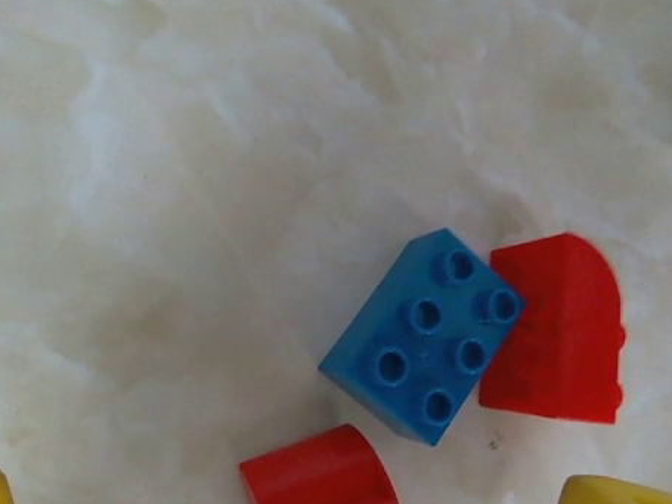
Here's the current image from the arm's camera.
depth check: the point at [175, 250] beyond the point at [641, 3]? no
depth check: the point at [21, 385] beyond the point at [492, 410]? no
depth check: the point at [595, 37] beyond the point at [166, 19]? yes
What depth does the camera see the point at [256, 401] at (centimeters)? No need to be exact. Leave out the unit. 15
